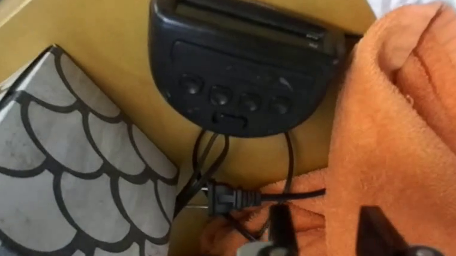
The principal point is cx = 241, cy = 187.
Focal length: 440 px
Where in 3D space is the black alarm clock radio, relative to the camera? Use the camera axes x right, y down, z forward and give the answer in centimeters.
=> 0.2, -6.0, 20.8
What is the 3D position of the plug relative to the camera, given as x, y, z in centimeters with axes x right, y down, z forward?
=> -0.6, 0.8, 29.8
